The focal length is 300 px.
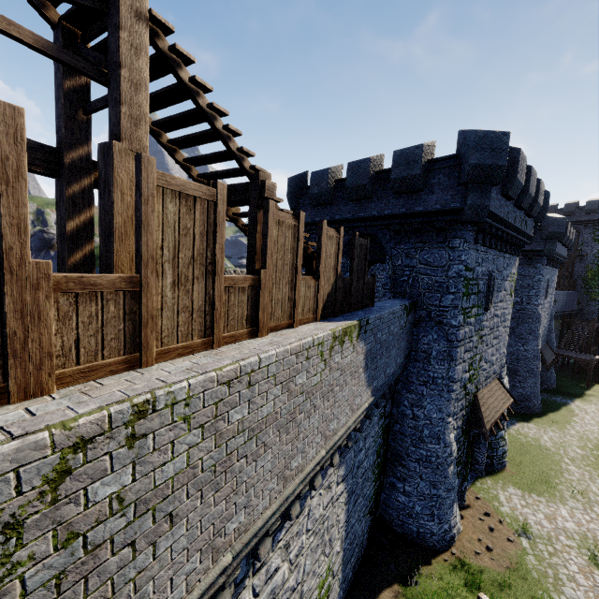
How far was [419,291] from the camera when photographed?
13.6m

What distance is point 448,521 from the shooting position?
13008 mm

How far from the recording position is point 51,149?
4.16m

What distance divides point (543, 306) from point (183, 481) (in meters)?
34.8

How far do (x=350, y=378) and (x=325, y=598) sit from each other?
700cm

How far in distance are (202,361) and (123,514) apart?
153 centimetres

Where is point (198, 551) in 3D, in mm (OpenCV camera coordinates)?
(-1134, 2844, 3377)

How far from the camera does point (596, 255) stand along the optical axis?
141 ft

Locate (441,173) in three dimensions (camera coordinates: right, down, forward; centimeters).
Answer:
(581, -516, 1227)

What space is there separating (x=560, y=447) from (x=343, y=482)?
71.7 ft

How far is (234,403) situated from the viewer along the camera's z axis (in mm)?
3635

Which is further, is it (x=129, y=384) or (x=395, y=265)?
(x=395, y=265)

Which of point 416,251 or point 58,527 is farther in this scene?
point 416,251

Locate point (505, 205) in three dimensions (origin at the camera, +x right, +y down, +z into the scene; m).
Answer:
(9.29, -4.23, 13.48)

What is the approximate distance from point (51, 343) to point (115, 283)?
73 cm

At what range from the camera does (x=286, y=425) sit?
188 inches

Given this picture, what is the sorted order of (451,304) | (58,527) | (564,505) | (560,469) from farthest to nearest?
(560,469) → (564,505) → (451,304) → (58,527)

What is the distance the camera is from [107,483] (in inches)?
94.8

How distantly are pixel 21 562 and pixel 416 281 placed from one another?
1393 centimetres

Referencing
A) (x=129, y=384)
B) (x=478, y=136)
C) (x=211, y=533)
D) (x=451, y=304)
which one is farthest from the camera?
(x=451, y=304)

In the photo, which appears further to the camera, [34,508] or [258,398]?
[258,398]

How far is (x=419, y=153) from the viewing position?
12.4 metres

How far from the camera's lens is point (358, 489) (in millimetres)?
10539
